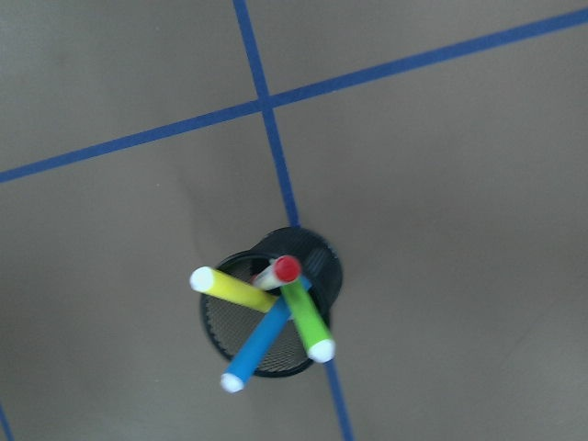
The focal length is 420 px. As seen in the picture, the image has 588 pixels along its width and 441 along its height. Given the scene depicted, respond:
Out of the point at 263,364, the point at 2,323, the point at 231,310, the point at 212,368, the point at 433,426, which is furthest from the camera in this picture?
the point at 2,323

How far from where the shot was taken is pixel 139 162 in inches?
15.26

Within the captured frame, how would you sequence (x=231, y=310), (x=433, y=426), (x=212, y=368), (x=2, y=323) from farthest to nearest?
(x=2, y=323) → (x=212, y=368) → (x=433, y=426) → (x=231, y=310)

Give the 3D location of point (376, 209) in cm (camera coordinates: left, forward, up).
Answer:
(-6.7, 34.6, 0.8)

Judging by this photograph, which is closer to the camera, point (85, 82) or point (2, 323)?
point (85, 82)

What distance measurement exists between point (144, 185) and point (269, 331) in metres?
0.189

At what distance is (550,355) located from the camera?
0.335 metres

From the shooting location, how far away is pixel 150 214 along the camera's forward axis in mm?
395

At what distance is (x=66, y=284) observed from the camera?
43.2 cm

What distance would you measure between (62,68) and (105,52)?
47 millimetres

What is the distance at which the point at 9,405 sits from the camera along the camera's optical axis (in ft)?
1.582

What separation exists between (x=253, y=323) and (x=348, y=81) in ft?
0.675

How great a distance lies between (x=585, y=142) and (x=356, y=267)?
0.631ft

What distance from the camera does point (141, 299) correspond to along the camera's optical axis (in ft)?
1.359

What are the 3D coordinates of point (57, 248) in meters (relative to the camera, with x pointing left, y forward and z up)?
(0.239, 0.427, -0.030)

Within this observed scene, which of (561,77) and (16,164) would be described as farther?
(16,164)

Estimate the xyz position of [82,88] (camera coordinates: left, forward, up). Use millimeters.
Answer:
(194, 387, 120)

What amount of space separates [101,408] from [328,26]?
1.439 ft

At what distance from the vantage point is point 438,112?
1.057 feet

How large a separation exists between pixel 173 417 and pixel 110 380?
0.076 m

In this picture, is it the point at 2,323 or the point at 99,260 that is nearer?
the point at 99,260

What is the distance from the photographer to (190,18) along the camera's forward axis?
0.353 metres

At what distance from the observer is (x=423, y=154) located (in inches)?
13.00
